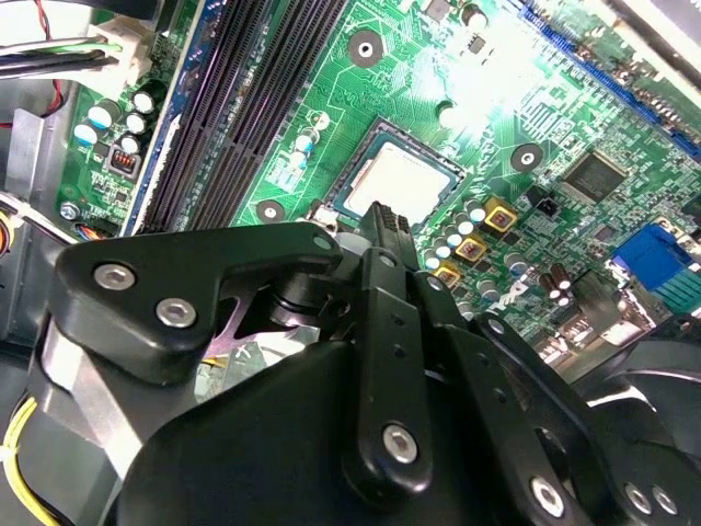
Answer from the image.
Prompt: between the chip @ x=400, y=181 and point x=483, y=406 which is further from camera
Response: The chip @ x=400, y=181.

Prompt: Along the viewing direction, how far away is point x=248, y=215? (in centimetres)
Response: About 18.6 cm.

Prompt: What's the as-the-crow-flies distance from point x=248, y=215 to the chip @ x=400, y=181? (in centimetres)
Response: About 6.7 cm.

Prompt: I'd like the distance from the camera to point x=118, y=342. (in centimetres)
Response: About 6.8 cm.

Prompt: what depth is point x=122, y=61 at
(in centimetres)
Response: About 12.7 cm.

